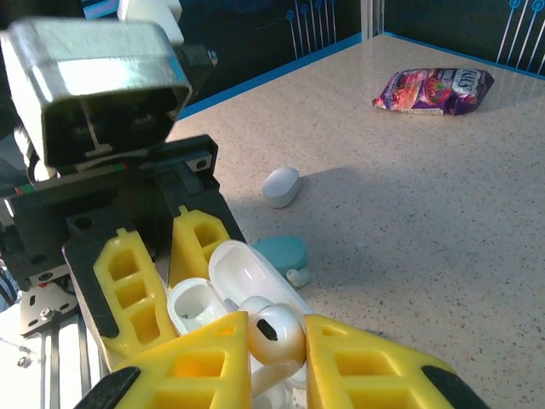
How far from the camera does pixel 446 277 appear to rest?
1.044ft

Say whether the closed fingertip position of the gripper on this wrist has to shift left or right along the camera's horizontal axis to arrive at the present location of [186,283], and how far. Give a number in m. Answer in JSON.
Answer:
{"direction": "left", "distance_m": 0.035}

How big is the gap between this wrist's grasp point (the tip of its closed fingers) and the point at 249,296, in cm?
3.4

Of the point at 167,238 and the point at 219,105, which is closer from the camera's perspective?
the point at 167,238

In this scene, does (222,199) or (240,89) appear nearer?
(222,199)

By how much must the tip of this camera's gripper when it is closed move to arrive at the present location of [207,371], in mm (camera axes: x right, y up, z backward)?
(-16, -1, 20)

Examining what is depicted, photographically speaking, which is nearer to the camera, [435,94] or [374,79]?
[435,94]

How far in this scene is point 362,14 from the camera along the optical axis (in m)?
0.79

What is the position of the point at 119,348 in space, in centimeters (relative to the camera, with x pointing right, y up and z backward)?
(-5.1, -4.7, -10.9)

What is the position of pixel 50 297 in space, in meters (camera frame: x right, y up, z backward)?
(-0.260, -0.105, -0.384)

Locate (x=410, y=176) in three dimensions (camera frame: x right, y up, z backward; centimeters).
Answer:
(17.4, 4.0, -42.2)

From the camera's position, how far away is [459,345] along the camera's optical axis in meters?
0.27

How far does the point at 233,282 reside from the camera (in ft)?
0.42

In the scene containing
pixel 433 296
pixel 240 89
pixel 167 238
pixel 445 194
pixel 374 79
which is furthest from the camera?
pixel 240 89

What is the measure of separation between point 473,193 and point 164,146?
361mm

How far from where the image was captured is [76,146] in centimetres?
10.3

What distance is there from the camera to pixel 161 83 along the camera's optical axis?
9.3cm

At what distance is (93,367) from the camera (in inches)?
12.81

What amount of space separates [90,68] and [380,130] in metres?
0.48

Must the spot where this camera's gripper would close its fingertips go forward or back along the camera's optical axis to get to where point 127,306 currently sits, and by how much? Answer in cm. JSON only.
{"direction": "forward", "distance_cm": 2.6}

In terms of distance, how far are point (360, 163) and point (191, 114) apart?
394 millimetres

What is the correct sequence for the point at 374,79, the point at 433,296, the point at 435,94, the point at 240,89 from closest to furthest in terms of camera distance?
the point at 433,296, the point at 435,94, the point at 374,79, the point at 240,89

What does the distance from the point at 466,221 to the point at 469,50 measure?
1.500ft

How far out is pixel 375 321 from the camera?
11.90 inches

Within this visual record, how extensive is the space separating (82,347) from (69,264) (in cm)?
29.3

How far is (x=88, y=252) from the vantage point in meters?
0.12

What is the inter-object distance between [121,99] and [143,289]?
6.8 centimetres
